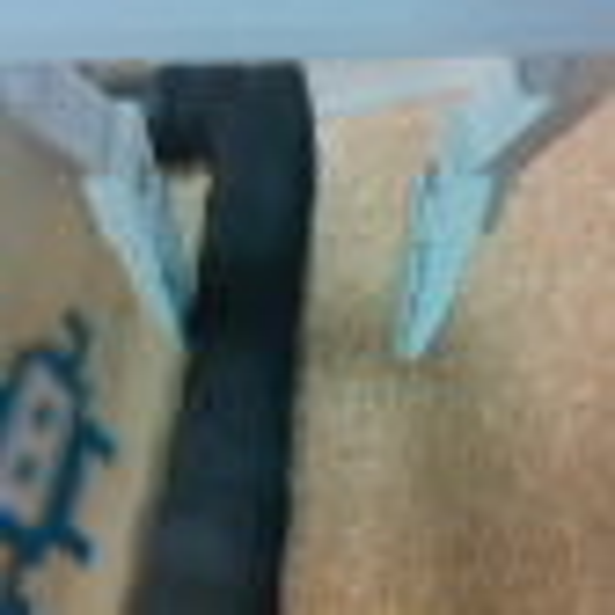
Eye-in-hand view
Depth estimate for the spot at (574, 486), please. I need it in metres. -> Close to 0.290 m.
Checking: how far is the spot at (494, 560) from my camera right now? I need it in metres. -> Depth: 0.281 m.
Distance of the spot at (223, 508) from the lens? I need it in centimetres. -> Maybe 16.8 cm.
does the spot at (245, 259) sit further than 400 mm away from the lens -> no
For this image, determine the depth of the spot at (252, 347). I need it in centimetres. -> Around 19.0 cm.
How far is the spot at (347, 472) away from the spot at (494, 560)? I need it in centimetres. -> Roughly 6.5 cm in a straight line.
